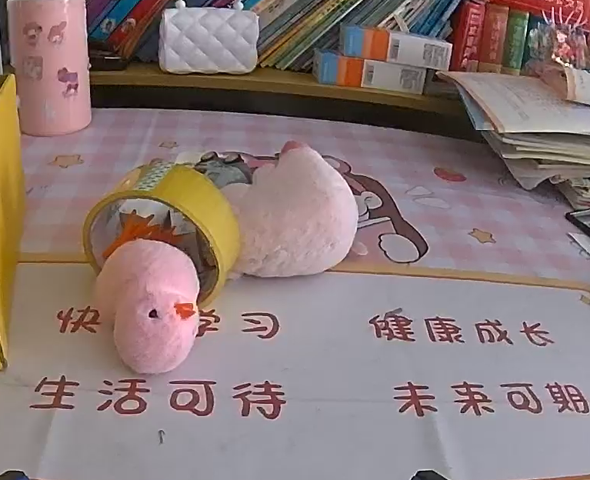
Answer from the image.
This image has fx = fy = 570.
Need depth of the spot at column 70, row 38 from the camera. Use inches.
22.1 in
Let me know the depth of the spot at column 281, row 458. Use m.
0.262 m
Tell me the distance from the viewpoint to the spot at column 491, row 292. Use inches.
16.6 in
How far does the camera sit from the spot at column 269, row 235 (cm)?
36.1 cm
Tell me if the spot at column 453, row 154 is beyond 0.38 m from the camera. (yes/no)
yes
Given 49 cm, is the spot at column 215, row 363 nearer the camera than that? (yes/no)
yes
